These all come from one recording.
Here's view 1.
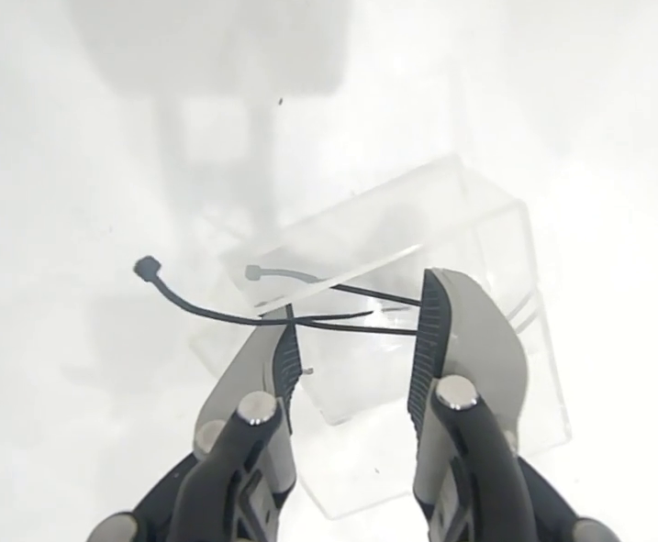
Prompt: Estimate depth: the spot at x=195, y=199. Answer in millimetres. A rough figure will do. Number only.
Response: 136

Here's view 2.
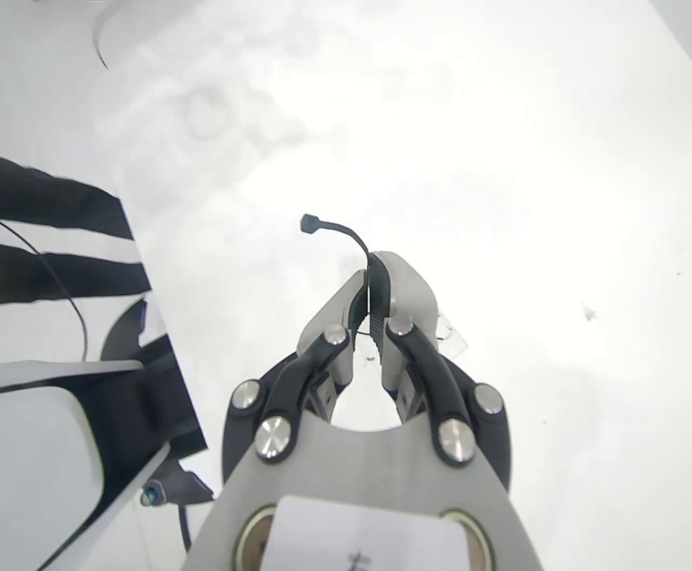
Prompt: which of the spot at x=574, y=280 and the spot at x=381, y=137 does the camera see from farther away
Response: spot at x=381, y=137

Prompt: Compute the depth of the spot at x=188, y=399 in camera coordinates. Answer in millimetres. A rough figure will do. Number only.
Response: 554

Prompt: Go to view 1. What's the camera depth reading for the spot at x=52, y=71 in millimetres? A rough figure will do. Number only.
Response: 120

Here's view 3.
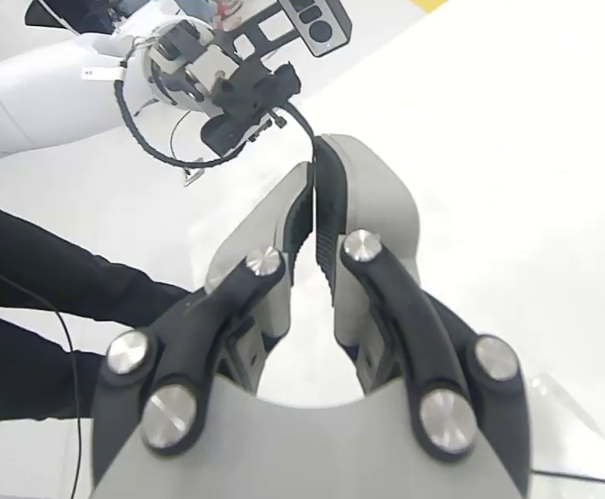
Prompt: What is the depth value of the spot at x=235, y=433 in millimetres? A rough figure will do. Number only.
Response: 66

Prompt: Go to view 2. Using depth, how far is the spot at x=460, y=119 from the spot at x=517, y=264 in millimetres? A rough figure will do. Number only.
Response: 159

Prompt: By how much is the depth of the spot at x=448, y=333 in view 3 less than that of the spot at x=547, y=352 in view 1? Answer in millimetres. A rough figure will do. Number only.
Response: 85

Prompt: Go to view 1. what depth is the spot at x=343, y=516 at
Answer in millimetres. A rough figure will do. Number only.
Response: 210

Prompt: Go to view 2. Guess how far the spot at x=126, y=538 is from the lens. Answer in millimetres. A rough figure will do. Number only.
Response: 996

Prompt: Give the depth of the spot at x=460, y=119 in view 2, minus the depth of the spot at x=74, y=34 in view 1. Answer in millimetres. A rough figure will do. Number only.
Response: 132

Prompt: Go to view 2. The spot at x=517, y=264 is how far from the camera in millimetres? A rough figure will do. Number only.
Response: 231

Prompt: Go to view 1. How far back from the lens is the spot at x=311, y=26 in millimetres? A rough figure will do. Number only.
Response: 116

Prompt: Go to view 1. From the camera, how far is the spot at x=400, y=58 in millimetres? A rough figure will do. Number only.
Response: 120

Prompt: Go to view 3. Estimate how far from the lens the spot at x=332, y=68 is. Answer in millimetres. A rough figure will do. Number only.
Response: 1443

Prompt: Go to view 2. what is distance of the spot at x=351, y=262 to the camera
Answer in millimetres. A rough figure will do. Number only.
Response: 256

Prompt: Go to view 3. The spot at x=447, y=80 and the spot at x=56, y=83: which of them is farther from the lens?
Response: spot at x=447, y=80

